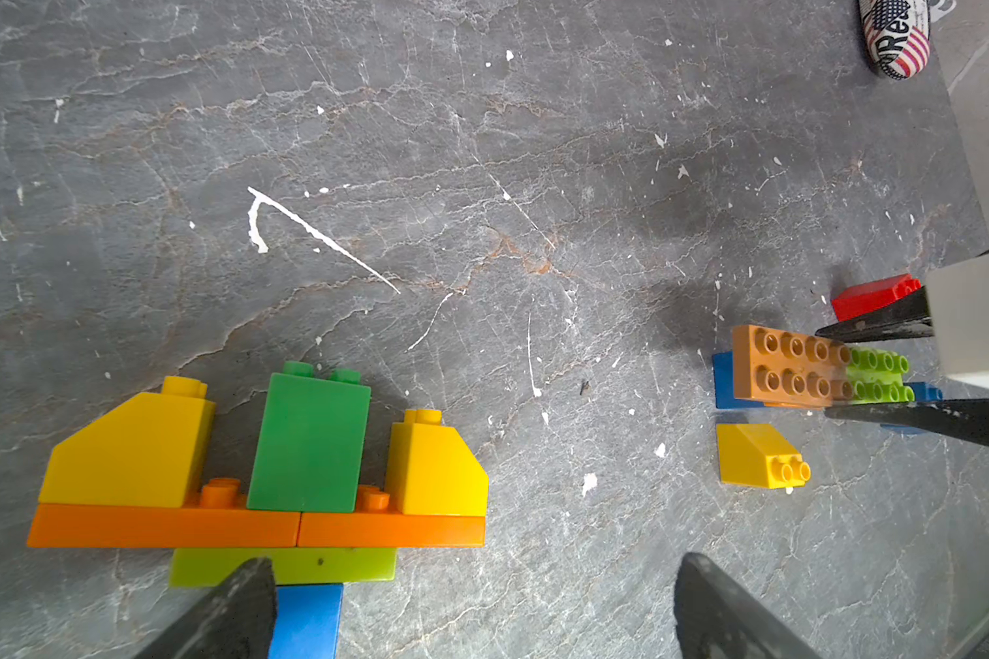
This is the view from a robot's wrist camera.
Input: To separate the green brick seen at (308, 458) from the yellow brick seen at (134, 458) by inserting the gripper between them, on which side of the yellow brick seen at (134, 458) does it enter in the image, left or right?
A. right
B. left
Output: A
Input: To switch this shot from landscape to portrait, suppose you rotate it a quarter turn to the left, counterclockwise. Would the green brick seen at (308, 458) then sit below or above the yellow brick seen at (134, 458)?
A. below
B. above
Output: B
